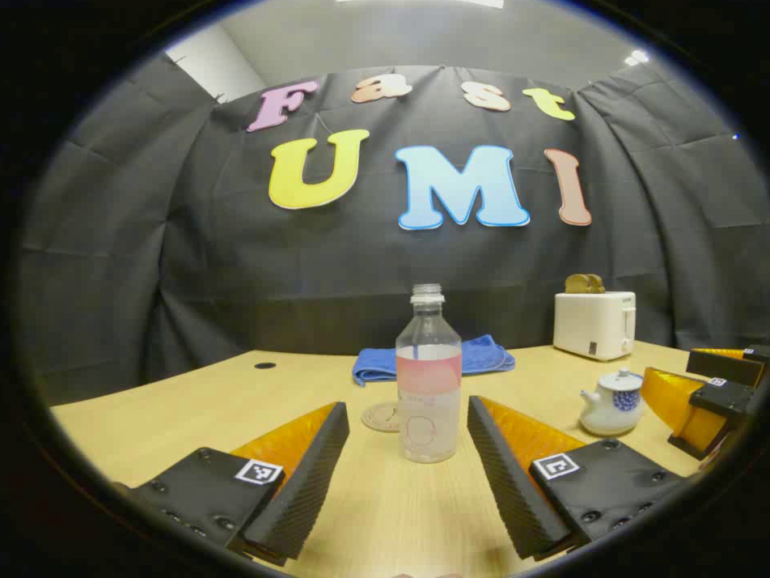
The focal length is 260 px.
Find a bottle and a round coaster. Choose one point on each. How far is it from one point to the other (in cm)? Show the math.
Bottle: pixel (428, 346), depth ≈ 21.5 cm
Round coaster: pixel (378, 417), depth ≈ 33.4 cm
Difference in the image plane ≈ 16.4 cm
Depth difference = 33.4 − 21.5 = 11.9 cm
Straight-line distance = √(difference in the image plane² + depth difference²) = √(16.4² + 11.9²) = 20.3 cm
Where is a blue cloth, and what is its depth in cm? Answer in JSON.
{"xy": [485, 358], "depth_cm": 54.1}
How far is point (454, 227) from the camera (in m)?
0.681
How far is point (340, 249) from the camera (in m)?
0.705
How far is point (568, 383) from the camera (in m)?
0.370
